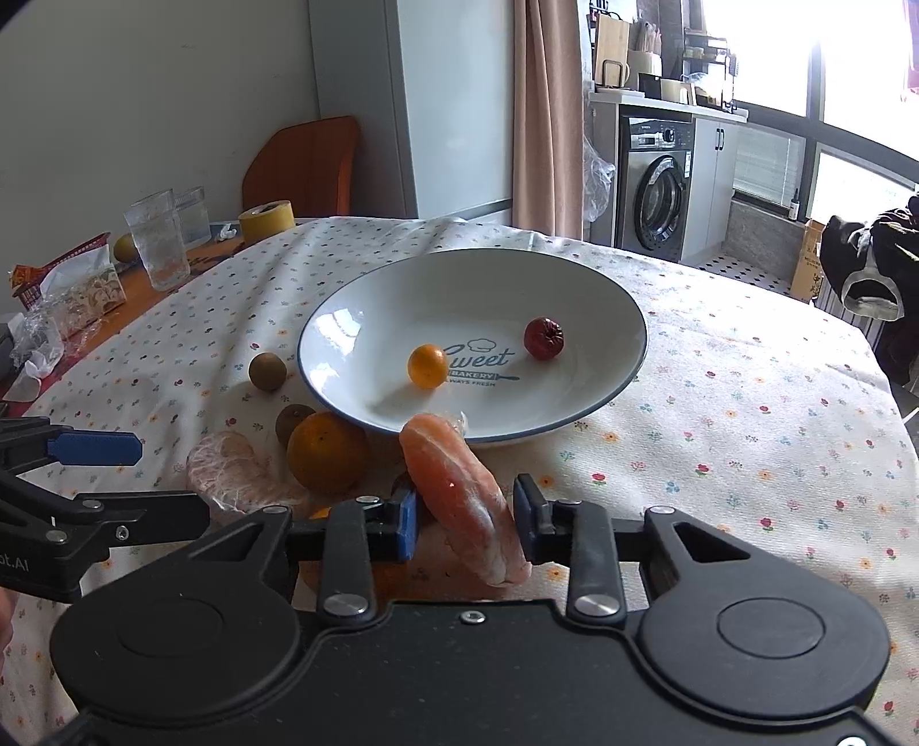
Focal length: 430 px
Could you tell me the width of the orange-pink fruit segment seen at (458,488)? Roughly is fine. Tell me briefly.

2 cm

Let me know the depth of the white plate. Roughly is fine. Tell me briefly.

The camera is 31 cm from the white plate.

camera to the orange seen at (327,449) distance pls
Roughly is fine. Tell me briefly.

The camera is 18 cm from the orange seen at (327,449).

Please estimate how far the orange seen at (327,449) lies from the white plate seen at (467,301). Roughly is fine. Tell me briefly.

It's about 17 cm.

